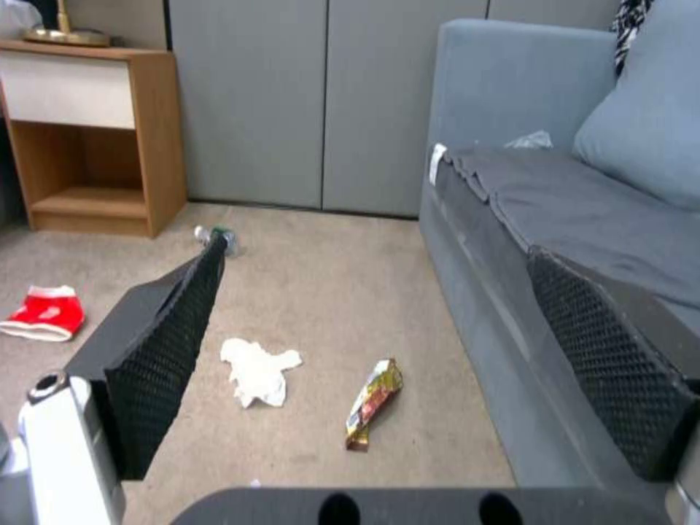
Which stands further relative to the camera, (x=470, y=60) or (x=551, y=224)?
(x=470, y=60)

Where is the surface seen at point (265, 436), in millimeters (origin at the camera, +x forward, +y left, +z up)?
(588, 142, -215)

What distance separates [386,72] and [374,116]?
0.119 metres

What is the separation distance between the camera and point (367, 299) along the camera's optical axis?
943mm

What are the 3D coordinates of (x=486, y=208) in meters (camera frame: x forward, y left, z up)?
(0.633, -0.242, 0.073)

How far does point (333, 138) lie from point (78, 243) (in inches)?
33.92

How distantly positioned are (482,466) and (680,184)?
55.7 cm

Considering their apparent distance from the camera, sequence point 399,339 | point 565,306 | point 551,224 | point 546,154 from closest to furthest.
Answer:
1. point 565,306
2. point 551,224
3. point 399,339
4. point 546,154

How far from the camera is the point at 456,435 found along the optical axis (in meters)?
0.614

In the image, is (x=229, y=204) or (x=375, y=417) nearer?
(x=375, y=417)

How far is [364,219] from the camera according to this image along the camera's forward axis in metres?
1.395

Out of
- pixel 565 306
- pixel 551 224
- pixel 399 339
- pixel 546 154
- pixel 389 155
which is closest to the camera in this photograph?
pixel 565 306

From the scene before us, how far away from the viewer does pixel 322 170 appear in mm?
1371

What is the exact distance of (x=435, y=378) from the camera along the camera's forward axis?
0.722m

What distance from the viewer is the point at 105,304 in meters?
0.853

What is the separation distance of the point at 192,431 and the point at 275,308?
331mm

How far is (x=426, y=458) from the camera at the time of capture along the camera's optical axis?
576 millimetres

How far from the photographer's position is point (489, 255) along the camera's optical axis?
609 mm

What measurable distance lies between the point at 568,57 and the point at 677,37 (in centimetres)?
29.3

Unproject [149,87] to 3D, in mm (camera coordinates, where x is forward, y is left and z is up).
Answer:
(1073, 611, 401)

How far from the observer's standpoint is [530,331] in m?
0.488

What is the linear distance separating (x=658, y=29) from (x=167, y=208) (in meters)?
1.462

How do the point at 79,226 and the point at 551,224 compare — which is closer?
the point at 551,224
